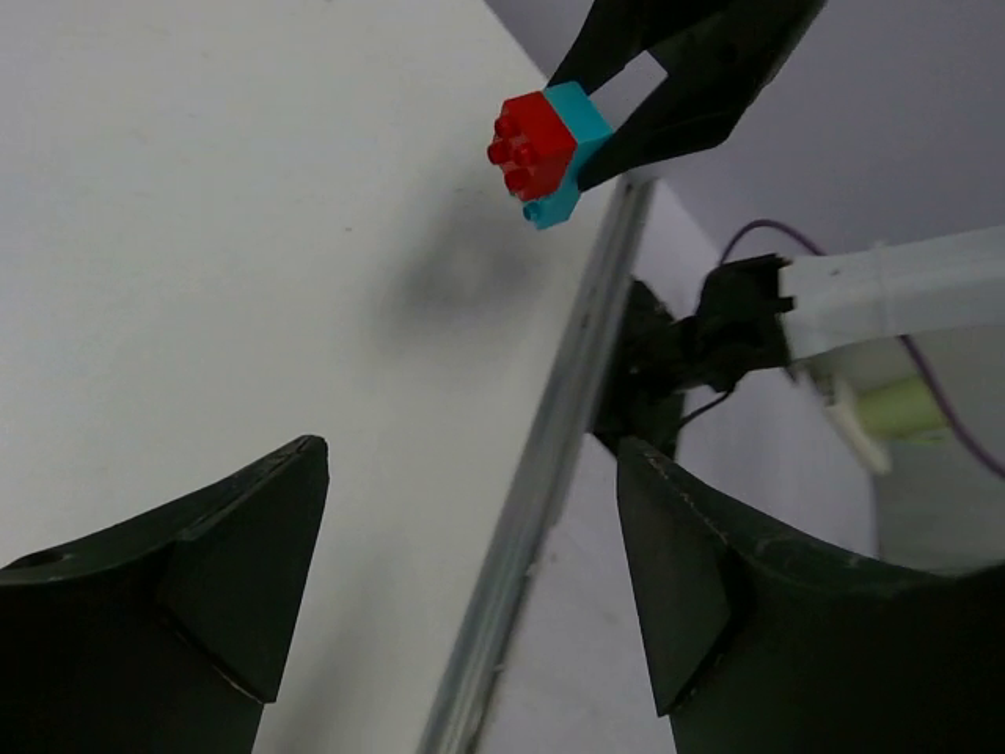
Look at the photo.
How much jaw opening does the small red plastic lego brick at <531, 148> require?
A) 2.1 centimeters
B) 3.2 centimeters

B

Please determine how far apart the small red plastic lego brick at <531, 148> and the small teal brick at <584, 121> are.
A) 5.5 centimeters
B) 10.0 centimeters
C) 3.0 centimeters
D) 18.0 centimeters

C

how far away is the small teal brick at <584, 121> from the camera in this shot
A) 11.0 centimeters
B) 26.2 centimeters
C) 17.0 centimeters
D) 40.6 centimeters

B

